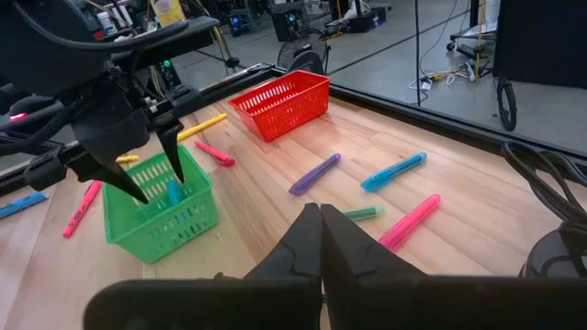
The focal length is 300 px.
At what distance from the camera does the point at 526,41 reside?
1935mm

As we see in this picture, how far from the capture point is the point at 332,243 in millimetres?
77

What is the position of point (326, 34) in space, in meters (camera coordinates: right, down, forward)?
(0.613, -2.238, 4.963)

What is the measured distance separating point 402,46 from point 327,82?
3.55 meters

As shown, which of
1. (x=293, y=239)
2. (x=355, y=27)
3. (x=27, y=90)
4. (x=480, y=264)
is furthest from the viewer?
(x=355, y=27)

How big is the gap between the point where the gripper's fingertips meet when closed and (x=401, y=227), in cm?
18.5

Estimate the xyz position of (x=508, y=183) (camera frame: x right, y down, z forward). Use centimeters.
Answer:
(21.2, 1.6, 28.5)

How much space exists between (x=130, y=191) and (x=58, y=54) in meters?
0.17

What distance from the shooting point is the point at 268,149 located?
46.4 centimetres

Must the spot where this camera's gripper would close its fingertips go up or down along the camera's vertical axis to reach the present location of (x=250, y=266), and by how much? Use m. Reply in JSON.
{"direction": "down", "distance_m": 0.077}

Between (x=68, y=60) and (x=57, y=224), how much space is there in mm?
355

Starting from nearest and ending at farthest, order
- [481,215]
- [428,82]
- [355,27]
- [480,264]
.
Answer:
[480,264] → [481,215] → [428,82] → [355,27]

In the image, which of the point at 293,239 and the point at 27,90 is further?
the point at 27,90

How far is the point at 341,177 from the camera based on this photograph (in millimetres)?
361

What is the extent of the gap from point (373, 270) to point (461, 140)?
0.36 m

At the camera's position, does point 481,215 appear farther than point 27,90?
Yes

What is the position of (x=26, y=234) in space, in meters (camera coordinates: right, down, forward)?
(-0.403, 0.102, 0.447)

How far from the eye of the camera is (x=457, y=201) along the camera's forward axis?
28.4 cm

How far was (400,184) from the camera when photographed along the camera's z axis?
0.32 m

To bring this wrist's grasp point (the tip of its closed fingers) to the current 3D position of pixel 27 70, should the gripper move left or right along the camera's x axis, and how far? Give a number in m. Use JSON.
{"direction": "left", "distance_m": 0.184}

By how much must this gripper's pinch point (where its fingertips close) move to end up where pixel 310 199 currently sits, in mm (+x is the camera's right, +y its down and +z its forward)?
(12, 19, 233)

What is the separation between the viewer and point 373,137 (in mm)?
413

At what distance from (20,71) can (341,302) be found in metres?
0.24

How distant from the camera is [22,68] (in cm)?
19.1

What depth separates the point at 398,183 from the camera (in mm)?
326

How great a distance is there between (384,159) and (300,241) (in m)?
0.32
